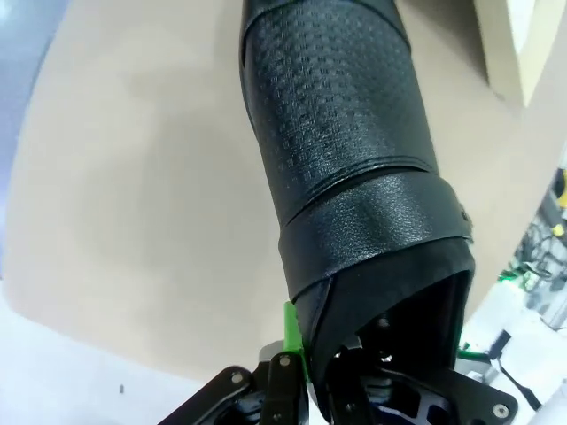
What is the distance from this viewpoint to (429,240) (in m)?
0.09

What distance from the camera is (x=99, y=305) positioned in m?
0.28

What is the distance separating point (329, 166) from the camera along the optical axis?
9.7 centimetres

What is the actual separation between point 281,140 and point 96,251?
0.792 feet

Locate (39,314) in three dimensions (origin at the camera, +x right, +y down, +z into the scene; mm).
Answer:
(-282, 95, 273)

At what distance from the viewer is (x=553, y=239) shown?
0.55 meters

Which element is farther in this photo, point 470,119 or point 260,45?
point 470,119

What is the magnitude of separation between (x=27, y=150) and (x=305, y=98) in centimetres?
26.1

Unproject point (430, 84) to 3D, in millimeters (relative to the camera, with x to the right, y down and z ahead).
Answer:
(133, -138, 262)

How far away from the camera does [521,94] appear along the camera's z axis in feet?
0.83

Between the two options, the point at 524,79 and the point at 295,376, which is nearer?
the point at 295,376

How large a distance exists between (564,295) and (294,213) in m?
0.94

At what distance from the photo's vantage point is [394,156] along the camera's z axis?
96mm

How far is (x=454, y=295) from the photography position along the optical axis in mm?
100

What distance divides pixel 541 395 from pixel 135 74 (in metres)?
0.83

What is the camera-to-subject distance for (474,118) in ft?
0.94

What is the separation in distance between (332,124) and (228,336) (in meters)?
0.29

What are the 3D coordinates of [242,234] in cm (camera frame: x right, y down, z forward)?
(-4.3, 0.4, 28.7)

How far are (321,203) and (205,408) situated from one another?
0.236ft

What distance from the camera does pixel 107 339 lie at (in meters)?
0.30

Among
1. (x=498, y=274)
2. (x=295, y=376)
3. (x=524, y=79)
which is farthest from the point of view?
(x=498, y=274)

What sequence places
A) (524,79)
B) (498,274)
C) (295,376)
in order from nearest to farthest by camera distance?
1. (295,376)
2. (524,79)
3. (498,274)

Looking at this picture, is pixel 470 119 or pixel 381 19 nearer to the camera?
pixel 381 19
